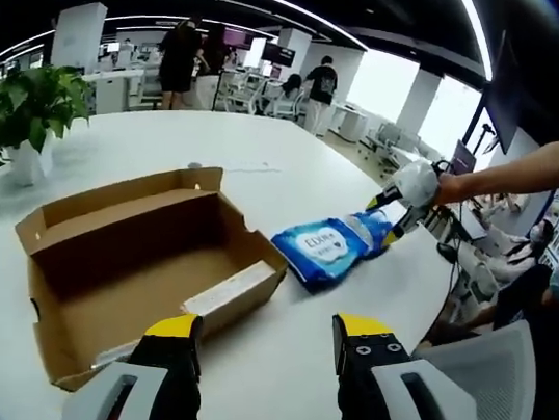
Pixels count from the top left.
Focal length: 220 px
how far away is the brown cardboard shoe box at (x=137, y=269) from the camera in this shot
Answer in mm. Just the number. 258
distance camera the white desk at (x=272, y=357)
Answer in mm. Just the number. 230
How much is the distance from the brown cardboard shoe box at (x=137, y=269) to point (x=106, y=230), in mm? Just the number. 84
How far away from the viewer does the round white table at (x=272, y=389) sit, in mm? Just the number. 194
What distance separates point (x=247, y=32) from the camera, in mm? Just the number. 2575
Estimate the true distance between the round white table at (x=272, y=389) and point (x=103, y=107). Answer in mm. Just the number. 3271
